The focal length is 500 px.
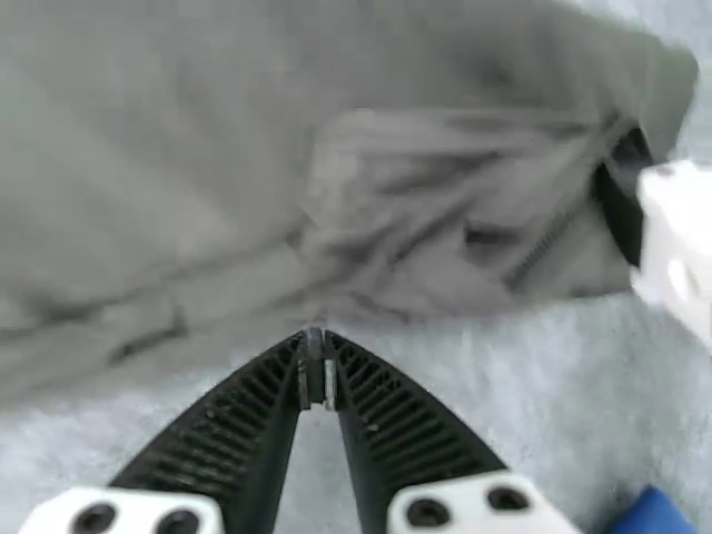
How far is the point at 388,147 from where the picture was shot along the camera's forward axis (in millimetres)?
191

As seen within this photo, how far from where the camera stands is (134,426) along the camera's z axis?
0.181 m

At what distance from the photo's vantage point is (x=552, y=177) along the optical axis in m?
0.211

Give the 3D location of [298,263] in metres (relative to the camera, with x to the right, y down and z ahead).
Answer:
(-0.017, 0.001, 0.194)

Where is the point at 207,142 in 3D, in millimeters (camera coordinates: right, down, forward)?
(-49, -42, 183)

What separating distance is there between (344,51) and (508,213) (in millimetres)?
91

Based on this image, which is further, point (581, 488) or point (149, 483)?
point (581, 488)

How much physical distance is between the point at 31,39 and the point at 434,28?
14.4cm

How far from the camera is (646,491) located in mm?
251

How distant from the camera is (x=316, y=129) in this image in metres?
0.194

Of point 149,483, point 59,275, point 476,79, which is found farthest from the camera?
point 476,79

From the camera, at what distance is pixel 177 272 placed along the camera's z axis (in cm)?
18.5

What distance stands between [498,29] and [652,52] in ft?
0.272

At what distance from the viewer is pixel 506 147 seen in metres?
0.206

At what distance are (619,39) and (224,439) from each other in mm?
239

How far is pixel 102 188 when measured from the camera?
175 mm

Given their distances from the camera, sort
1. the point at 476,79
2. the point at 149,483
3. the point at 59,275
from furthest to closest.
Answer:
1. the point at 476,79
2. the point at 59,275
3. the point at 149,483

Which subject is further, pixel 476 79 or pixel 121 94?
pixel 476 79

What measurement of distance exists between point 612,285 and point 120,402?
8.34 inches

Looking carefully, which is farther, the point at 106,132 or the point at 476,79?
the point at 476,79

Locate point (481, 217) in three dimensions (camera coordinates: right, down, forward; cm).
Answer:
(5.5, -1.7, 20.1)

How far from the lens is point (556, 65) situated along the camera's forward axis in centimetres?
21.8

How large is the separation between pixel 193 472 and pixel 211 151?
5.03 inches
